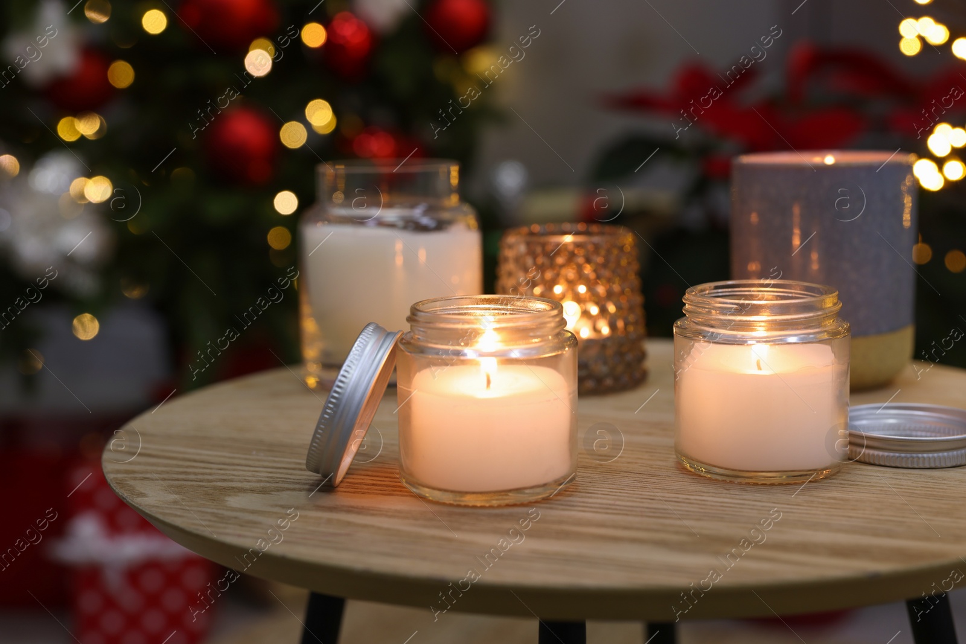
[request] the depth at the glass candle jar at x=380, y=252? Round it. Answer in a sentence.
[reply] Measured from the camera, the glass candle jar at x=380, y=252 is 0.69 metres away.
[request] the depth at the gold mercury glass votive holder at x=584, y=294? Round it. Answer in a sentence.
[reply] Measured from the camera, the gold mercury glass votive holder at x=584, y=294 is 0.68 metres away.
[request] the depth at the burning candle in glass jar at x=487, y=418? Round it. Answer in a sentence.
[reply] Measured from the camera, the burning candle in glass jar at x=487, y=418 is 0.54 metres away.
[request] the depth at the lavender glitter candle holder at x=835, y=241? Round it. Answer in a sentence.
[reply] Measured from the camera, the lavender glitter candle holder at x=835, y=241 is 0.67 metres away.
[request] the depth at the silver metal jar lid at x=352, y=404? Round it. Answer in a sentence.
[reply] Measured from the camera, the silver metal jar lid at x=352, y=404 is 0.55 metres away.
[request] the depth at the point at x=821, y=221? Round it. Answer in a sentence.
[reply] Measured from the camera, the point at x=821, y=221 is 0.67 metres away.
